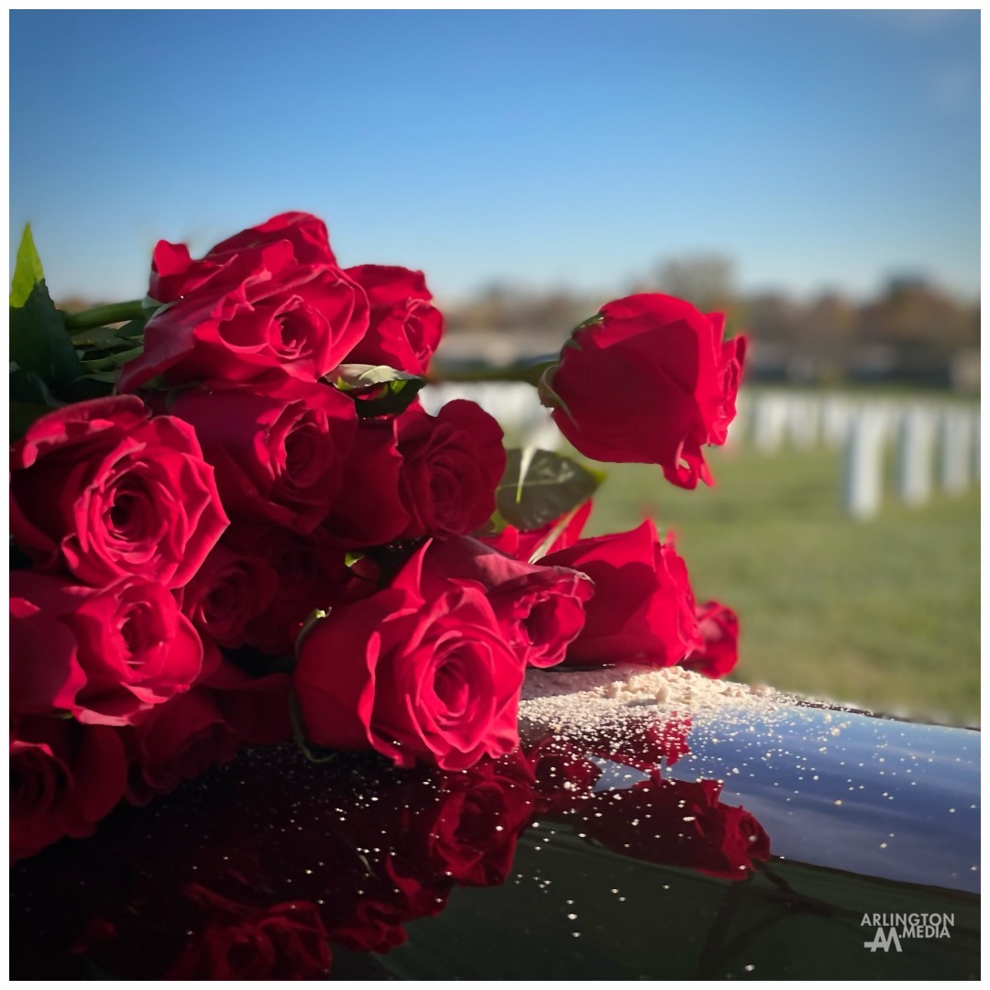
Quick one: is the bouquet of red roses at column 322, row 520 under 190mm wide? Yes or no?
no
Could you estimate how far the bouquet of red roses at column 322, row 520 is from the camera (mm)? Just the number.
708
